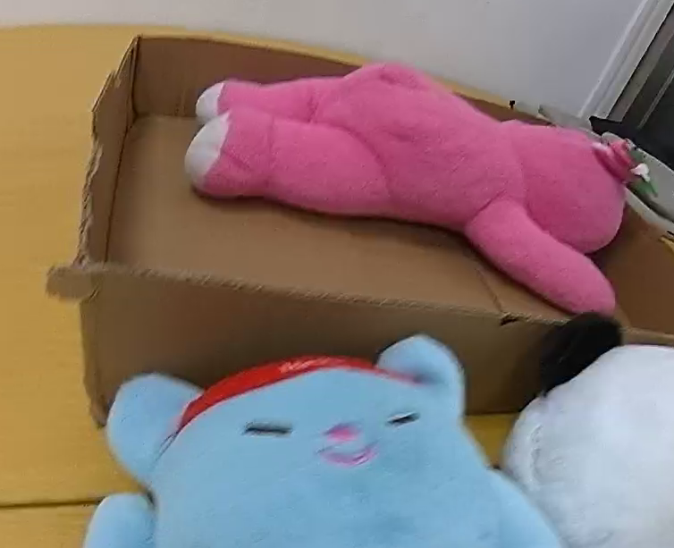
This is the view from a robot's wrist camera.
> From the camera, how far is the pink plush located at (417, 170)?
14.9 inches
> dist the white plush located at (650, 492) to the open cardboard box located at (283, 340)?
6.1 inches
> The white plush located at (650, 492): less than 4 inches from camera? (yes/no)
no
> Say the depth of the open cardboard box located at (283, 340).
8.2 inches
